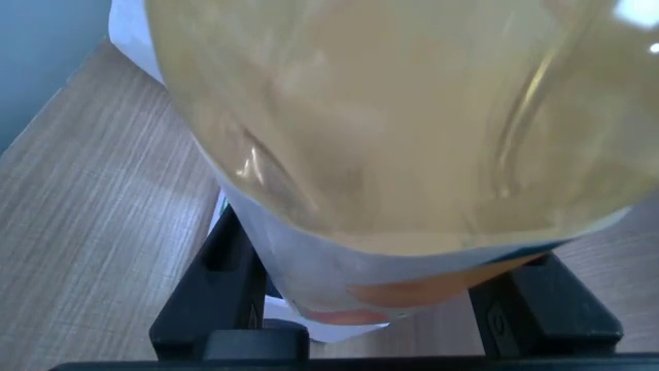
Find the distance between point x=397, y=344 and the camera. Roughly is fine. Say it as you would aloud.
Twenty-three centimetres

